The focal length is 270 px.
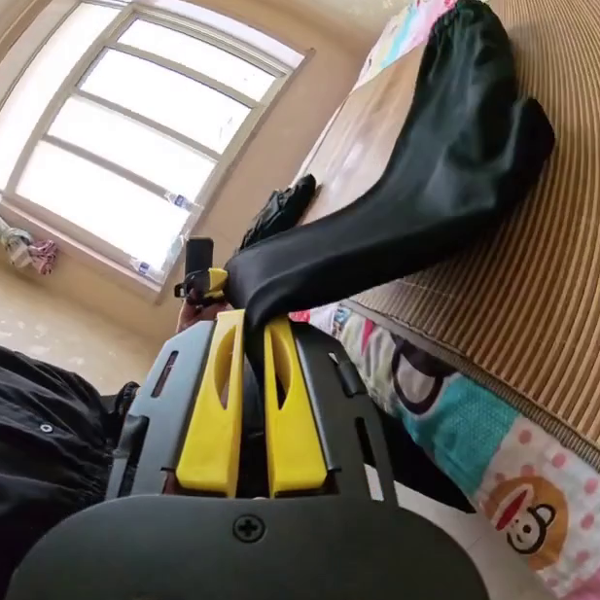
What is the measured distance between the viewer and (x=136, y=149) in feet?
4.709

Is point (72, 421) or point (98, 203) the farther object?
point (98, 203)

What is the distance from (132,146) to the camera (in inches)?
55.96

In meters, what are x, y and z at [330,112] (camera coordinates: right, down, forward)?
(0.234, -1.181, 1.525)

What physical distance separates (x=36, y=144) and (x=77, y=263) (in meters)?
1.002

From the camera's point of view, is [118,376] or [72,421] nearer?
[72,421]

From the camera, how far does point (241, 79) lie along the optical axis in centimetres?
151.5

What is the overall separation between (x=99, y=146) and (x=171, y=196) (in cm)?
67.1

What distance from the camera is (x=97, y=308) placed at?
1.438 m

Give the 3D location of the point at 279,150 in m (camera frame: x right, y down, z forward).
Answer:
(-0.094, -0.901, 1.520)

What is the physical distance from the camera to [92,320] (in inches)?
52.68

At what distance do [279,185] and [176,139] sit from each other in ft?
2.458

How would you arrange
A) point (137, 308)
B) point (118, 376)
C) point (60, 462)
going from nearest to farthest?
point (60, 462) → point (118, 376) → point (137, 308)

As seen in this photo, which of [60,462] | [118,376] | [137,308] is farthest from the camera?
[137,308]

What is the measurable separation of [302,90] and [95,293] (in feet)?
6.064

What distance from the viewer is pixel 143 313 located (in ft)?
5.032

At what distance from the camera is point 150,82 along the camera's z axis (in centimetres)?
133.4

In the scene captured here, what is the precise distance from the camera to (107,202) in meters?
1.452

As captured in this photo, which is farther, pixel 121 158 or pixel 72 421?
pixel 121 158

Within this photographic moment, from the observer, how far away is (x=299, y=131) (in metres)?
1.519

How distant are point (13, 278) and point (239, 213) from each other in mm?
1490

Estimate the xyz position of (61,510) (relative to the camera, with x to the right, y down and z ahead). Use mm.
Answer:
(-239, 221, 157)

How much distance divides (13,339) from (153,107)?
163.6cm
